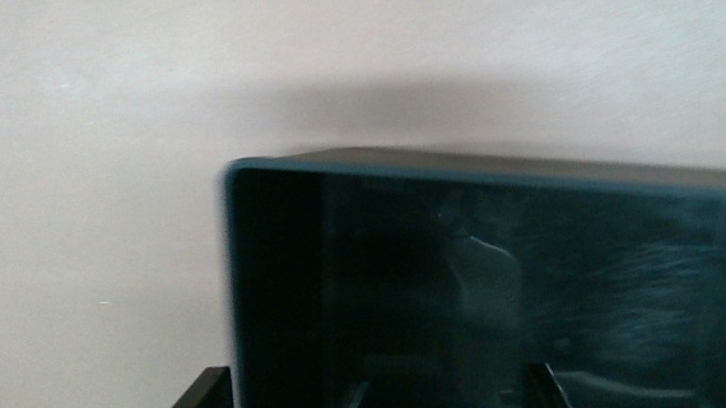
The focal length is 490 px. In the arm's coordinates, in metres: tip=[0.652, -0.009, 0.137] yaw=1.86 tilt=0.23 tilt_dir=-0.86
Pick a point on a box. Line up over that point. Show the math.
Box: at (403, 279)
Going straight down, the gripper lands at: (439, 244)
Error right in the image ≈ -0.023 m
Error up in the image ≈ -0.024 m
Image right, in the arm's axes = (cos(yaw), sin(yaw)) = (cos(1.86), sin(1.86)) = (-0.285, 0.958)
Image up, in the arm's axes = (-sin(yaw), cos(yaw)) = (-0.958, -0.285)
Move = error right * image right + error up * image up = -0.023 * (-0.285, 0.958) + (-0.024) * (-0.958, -0.285) = (0.030, -0.015) m
Target = tip + move = (0.652, -0.009) + (0.030, -0.015) = (0.682, -0.024) m
Length of the move = sqrt(0.030^2 + (-0.015)^2) = 0.034 m
Lined up already (within 0.02 m)? 0.034 >= 0.02, so no
